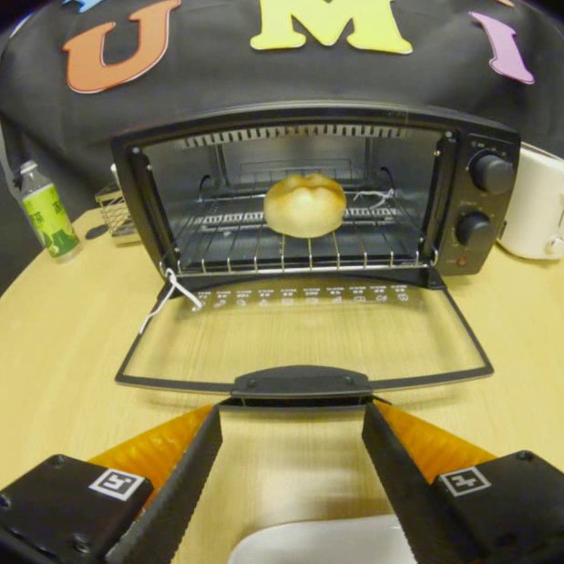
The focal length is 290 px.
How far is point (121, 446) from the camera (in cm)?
8.6
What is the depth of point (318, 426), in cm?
17.1
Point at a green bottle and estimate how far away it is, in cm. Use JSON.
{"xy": [47, 228], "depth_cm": 30.5}
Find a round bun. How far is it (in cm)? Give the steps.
Pixel: (306, 198)
Edges: (264, 205), (345, 205)
Apparent span = 345 - 264 = 81 px
Physical span ≈ 6.5 cm
Depth = focal length · physical span / apparent span = 290 · 6.5 / 81 = 23.3 cm
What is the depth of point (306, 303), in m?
0.262
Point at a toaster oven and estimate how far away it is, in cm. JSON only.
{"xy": [419, 161], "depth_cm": 21.5}
